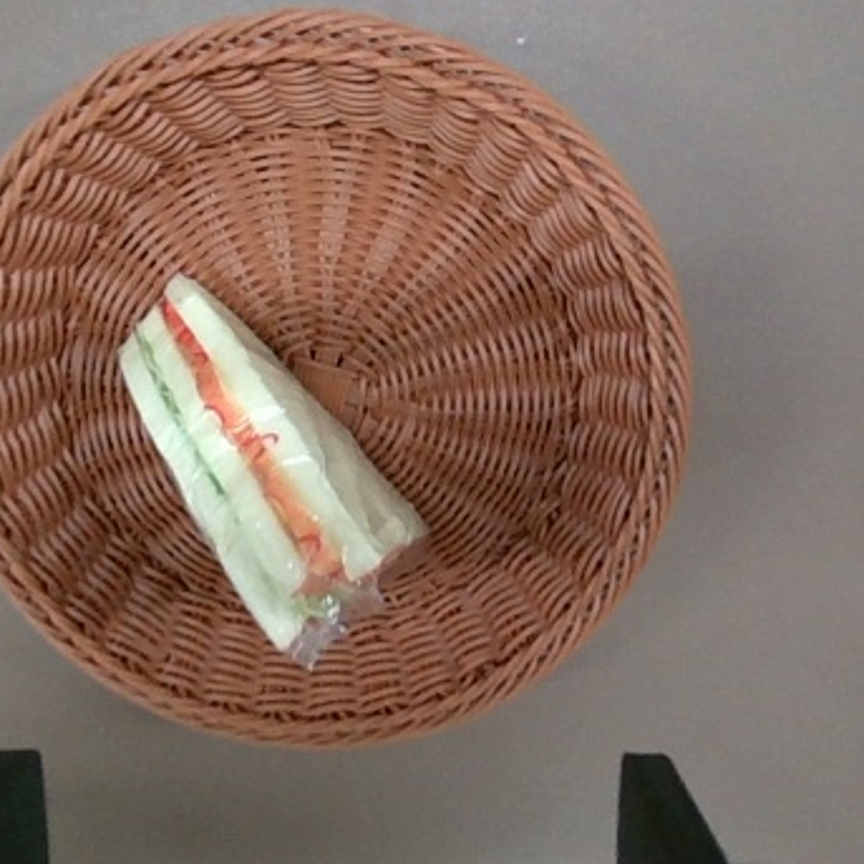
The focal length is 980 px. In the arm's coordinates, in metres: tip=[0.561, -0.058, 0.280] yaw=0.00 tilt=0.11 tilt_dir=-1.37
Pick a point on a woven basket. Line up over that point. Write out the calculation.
Woven basket: at (381, 195)
Going straight down, the gripper lands at: (365, 410)
Offset right in the picture ≈ 0.009 m
Offset up in the picture ≈ 0.089 m
Picture right, in the arm's axes = (cos(yaw), sin(yaw)) = (cos(0.00), sin(0.00)) = (1.000, 0.000)
Picture up, in the arm's axes = (-sin(yaw), cos(yaw)) = (0.000, 1.000)
Move = offset right * picture right + offset up * picture up = 0.009 * (1.000, 0.000) + 0.089 * (0.000, 1.000) = (0.009, 0.089) m
Goal = tip + move = (0.561, -0.058) + (0.009, 0.089) = (0.570, 0.031) m
Distance to move = sqrt(0.009^2 + 0.089^2) = 0.089 m
Lined up before the move (within 0.02 m)? 0.089 >= 0.02, so no
